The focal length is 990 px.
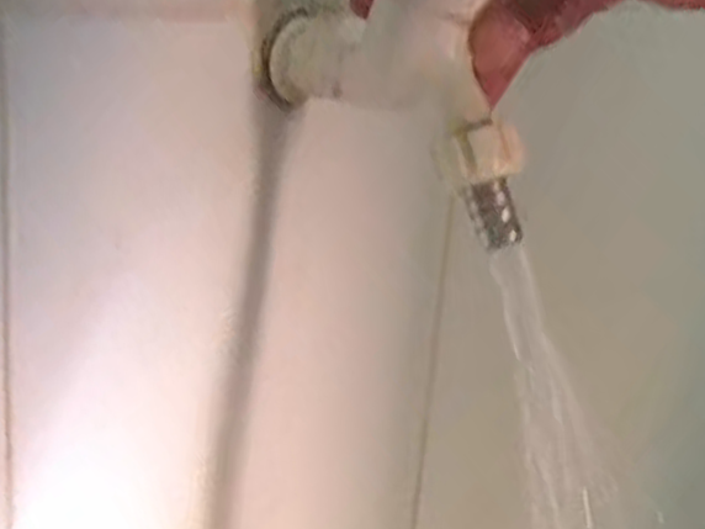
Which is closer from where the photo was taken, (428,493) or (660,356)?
(428,493)

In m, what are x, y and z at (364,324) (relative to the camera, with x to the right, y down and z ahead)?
(0.006, 0.028, 0.458)

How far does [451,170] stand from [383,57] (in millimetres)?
45

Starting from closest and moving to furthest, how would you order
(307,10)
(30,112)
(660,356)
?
(30,112)
(307,10)
(660,356)

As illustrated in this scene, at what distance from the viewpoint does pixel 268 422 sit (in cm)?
41.8

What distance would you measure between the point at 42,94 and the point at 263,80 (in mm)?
94

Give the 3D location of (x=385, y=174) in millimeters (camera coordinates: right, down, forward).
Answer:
(15, -40, 437)

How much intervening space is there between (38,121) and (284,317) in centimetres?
14.8

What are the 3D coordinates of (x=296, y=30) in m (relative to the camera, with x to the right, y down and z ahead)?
(-0.020, -0.085, 0.357)

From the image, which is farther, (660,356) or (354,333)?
(660,356)

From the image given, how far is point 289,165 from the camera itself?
378 mm

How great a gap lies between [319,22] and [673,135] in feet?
2.800

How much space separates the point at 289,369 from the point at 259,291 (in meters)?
0.048

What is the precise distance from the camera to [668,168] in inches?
44.82

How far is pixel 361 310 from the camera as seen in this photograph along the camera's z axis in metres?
0.453

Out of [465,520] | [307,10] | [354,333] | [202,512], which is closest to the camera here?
[307,10]

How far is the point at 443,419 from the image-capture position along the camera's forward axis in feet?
1.784

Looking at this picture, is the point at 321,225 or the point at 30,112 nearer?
the point at 30,112

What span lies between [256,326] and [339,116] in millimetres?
90

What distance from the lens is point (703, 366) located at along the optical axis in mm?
1242

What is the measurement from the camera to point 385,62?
12.65 inches

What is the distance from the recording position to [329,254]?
42.0cm

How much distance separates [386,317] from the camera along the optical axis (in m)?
0.472
